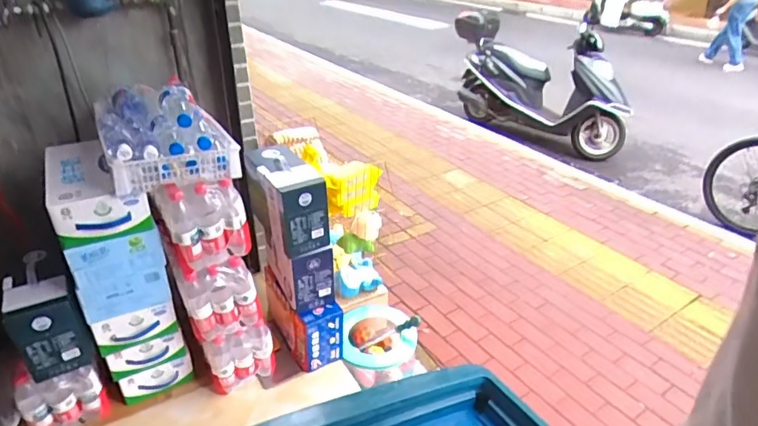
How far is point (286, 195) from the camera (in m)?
1.361
